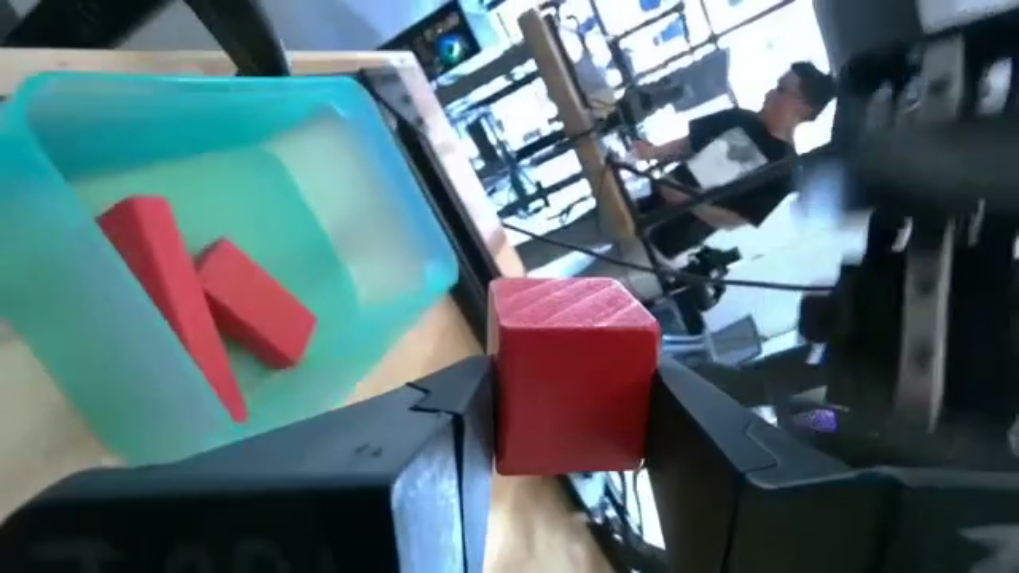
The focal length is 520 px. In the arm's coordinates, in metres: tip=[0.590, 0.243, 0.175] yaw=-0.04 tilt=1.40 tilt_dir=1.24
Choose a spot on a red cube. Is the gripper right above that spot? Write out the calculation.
Red cube: at (575, 374)
Going straight down, the gripper lands at: (102, 551)
Error right in the picture ≈ -0.012 m, ignoring height (the point only appears right of the landing spot because of the viewpoint)
Error up in the picture ≈ -0.010 m, ignoring height (the point only appears above the landing spot because of the viewpoint)
Picture right, in the arm's axes = (cos(yaw), sin(yaw)) = (cos(-0.04), sin(-0.04)) = (0.999, -0.040)
Picture up, in the arm's axes = (-sin(yaw), cos(yaw)) = (0.040, 0.999)
Move = error right × picture right + error up × picture up = -0.012 × (0.999, -0.040) + (-0.010) × (0.040, 0.999) = (-0.012, -0.010) m
Target = tip + move = (0.590, 0.243) + (-0.012, -0.010) = (0.578, 0.233) m
Distance to move = √((-0.012)² + (-0.010)²) = 0.016 m
Lined up (within 0.02 m)? 0.016 < 0.02, so yes
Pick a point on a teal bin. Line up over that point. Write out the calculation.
Teal bin: at (398, 190)
Going straight down, the gripper lands at: (102, 551)
Error right in the picture ≈ 0.014 m
Error up in the picture ≈ 0.201 m
Picture right, in the arm's axes = (cos(yaw), sin(yaw)) = (cos(-0.04), sin(-0.04)) = (0.999, -0.040)
Picture up, in the arm's axes = (-sin(yaw), cos(yaw)) = (0.040, 0.999)
Move = error right × picture right + error up × picture up = 0.014 × (0.999, -0.040) + 0.201 × (0.040, 0.999) = (0.022, 0.200) m
Target = tip + move = (0.590, 0.243) + (0.022, 0.200) = (0.612, 0.443) m
Distance to move = √(0.022² + 0.200²) = 0.201 m
Lined up already (within 0.02 m)? 0.201 ≥ 0.02, so no
